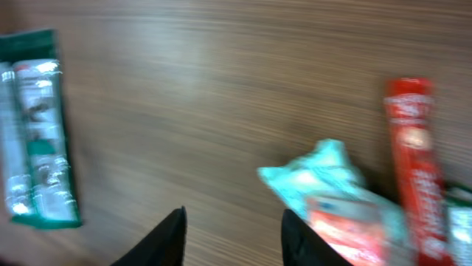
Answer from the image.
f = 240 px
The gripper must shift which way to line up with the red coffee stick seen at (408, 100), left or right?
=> Right
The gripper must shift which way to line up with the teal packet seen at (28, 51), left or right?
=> Left
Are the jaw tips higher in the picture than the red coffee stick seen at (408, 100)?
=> No
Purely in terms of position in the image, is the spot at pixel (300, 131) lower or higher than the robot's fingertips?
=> Higher
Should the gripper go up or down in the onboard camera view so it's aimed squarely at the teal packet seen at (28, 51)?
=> Up
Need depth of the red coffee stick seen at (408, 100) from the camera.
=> 7.6 inches
